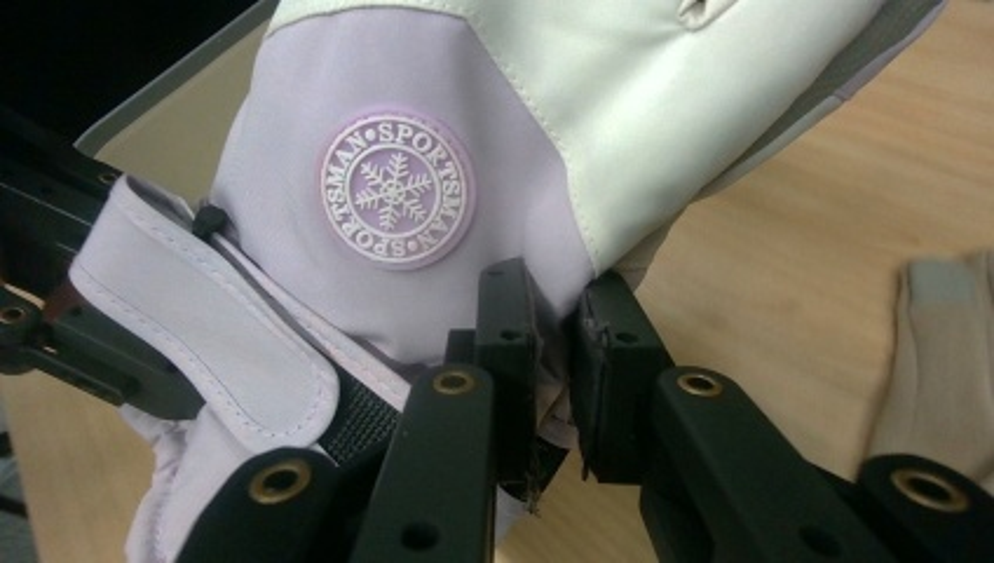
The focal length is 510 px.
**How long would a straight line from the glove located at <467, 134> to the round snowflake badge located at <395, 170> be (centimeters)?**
1.5 centimeters

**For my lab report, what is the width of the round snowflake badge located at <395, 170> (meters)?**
I'd estimate 0.028 meters.

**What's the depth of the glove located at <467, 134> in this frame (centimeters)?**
Depth: 9.2 centimeters.

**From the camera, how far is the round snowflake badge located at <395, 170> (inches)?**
It's roughly 3.6 inches from the lens.

